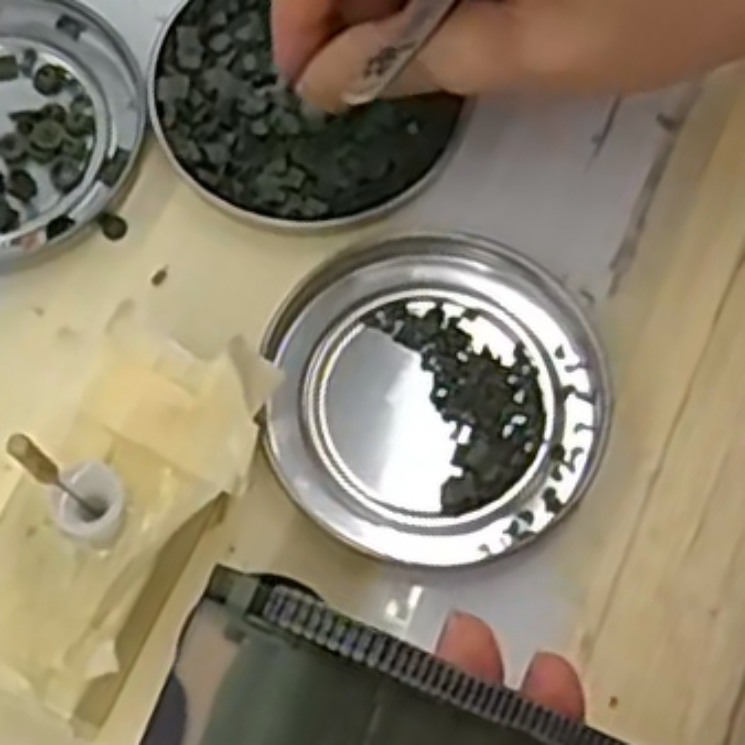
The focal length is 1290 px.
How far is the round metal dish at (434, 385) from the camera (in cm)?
30.4
